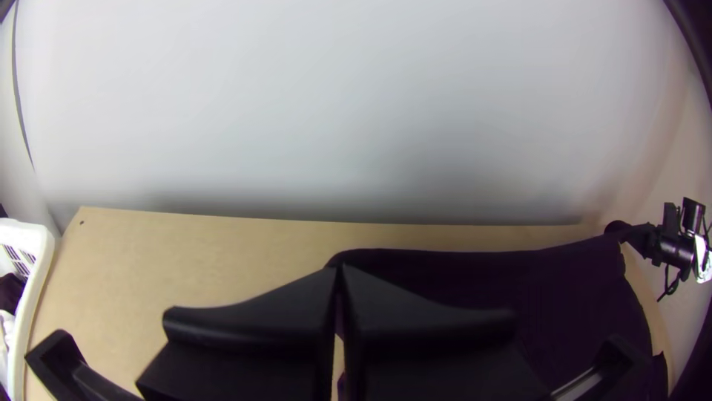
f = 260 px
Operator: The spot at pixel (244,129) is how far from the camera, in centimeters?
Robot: 29.1 centimetres
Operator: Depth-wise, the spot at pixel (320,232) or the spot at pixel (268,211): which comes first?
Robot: The spot at pixel (320,232)
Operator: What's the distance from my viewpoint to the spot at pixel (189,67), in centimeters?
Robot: 22.8 centimetres
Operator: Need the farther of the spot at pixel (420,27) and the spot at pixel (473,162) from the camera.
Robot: The spot at pixel (473,162)
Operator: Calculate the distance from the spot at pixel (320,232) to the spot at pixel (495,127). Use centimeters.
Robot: 29.8 centimetres
